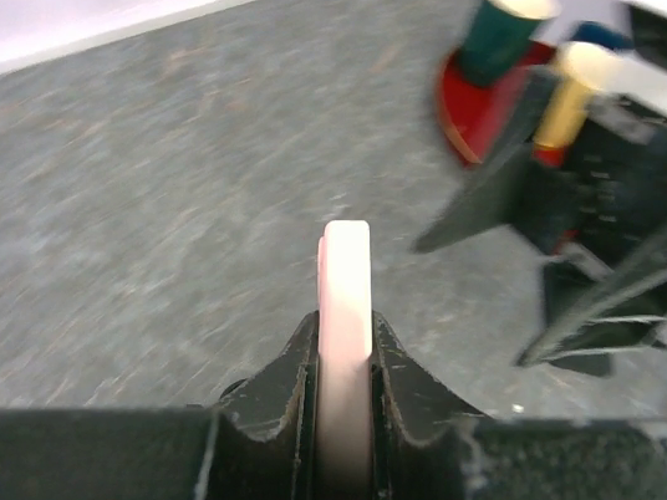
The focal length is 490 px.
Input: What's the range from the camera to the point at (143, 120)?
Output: That's 49.3 centimeters.
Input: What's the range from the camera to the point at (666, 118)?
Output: That's 23.6 centimeters.
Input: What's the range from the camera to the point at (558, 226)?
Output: That's 28.7 centimeters.
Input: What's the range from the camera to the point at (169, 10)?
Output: That's 57.6 centimeters.
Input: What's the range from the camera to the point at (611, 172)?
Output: That's 26.3 centimeters.
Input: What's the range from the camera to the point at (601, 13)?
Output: That's 67.9 centimeters.
